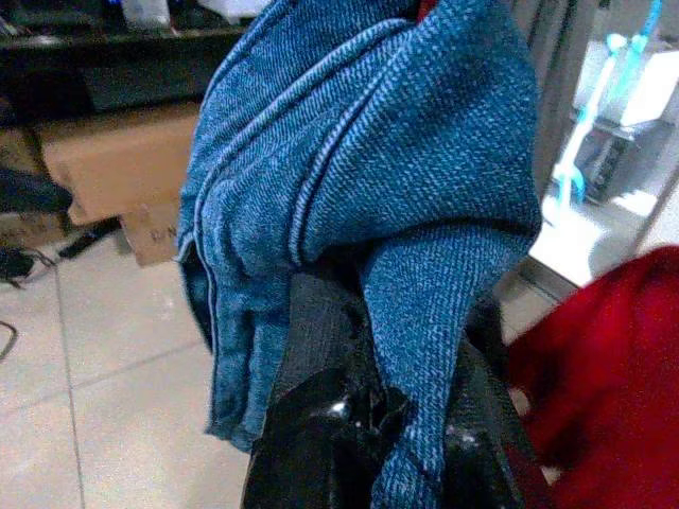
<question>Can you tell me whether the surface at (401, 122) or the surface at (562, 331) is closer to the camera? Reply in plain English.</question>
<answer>The surface at (401, 122) is nearer the lens.</answer>
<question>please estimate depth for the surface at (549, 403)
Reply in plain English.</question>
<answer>Depth: 11.8 inches.</answer>
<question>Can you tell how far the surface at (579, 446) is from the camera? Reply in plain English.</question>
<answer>It's 10.4 inches away.</answer>
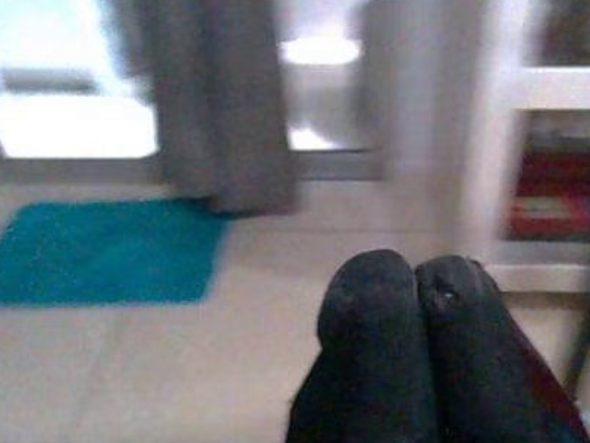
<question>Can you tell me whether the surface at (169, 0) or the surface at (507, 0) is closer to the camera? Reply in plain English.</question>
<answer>The surface at (507, 0) is nearer the lens.</answer>
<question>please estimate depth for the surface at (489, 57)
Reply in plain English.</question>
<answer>Depth: 31.2 inches.</answer>
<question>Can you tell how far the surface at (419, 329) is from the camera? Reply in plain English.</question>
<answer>It's 2.8 inches away.</answer>
